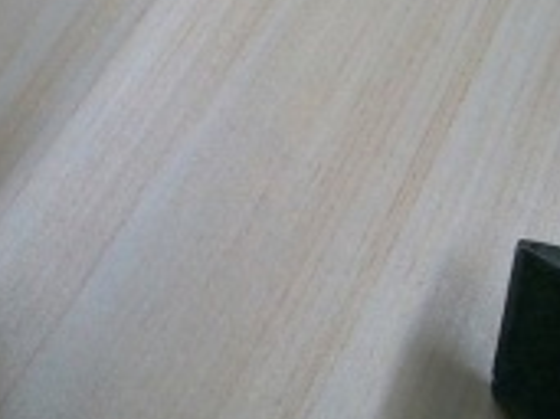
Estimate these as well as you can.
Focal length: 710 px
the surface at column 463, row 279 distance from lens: 12 centimeters
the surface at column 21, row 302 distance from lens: 10 centimeters
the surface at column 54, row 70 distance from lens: 13 centimeters
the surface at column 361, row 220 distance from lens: 12 centimeters
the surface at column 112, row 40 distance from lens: 13 centimeters
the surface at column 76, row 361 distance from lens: 10 centimeters
